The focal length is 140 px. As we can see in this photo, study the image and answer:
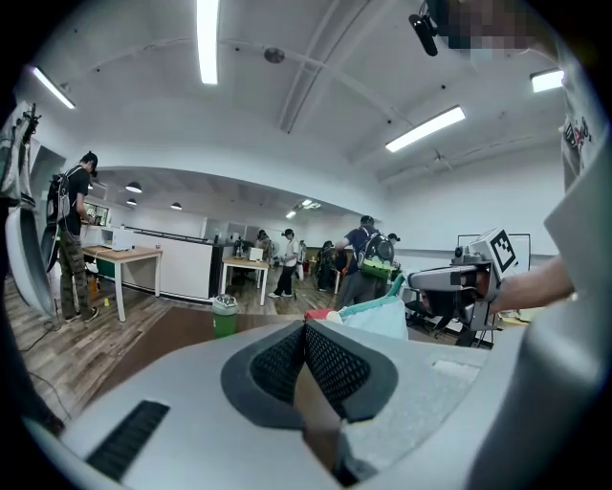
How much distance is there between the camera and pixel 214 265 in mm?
2182

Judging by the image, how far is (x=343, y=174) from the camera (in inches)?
121.21

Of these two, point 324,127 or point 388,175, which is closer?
point 324,127

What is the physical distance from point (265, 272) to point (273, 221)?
3.519m

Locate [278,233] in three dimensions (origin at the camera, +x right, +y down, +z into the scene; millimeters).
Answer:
(-1101, -519, 5840)

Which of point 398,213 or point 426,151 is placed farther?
point 398,213

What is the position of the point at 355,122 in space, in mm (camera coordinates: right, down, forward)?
(918, -2310, 2110)

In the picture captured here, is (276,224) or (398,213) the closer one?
(398,213)

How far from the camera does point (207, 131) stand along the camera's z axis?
198.4 cm

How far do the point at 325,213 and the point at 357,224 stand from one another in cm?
161.2

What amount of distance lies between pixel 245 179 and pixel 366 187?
9.186ft

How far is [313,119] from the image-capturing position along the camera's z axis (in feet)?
7.357

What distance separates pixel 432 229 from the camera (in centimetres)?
246.5

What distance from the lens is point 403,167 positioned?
8.998ft

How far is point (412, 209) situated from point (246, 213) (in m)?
5.824

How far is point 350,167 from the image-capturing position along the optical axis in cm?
313.1

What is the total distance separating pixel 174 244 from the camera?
72.98 inches
